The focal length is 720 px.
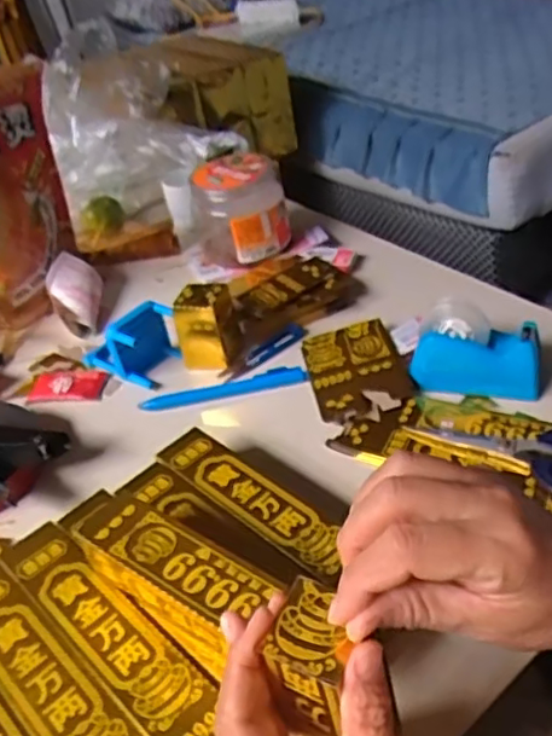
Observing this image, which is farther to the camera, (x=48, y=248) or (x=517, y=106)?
(x=517, y=106)

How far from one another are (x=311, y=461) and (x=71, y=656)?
0.783ft

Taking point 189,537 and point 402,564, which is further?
point 189,537

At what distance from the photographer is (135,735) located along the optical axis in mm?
406

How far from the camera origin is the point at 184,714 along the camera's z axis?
409mm

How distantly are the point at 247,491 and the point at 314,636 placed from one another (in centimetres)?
22.2

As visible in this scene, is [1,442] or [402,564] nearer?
[402,564]

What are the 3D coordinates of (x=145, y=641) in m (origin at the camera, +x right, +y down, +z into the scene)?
(-0.079, 0.168, 0.450)

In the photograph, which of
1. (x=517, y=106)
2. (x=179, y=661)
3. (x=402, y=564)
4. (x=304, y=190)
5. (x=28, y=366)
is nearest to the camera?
(x=402, y=564)

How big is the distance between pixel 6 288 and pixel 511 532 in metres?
0.670

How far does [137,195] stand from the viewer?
1.001 meters

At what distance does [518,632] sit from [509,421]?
0.311 m

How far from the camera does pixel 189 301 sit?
2.277ft

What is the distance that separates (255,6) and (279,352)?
1.545 m

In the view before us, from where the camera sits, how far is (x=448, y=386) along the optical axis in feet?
2.098

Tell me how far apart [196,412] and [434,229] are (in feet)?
2.964

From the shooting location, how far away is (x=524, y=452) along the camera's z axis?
56.0cm

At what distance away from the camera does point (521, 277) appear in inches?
57.57

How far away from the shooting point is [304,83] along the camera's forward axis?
157.3 centimetres

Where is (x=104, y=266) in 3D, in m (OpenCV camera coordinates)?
(-0.212, -0.127, 0.920)

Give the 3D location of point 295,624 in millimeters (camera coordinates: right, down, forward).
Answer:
(10, 115, 324)

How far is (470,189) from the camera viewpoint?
1284 mm

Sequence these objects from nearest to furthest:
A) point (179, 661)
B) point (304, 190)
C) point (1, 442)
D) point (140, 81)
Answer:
1. point (179, 661)
2. point (1, 442)
3. point (140, 81)
4. point (304, 190)
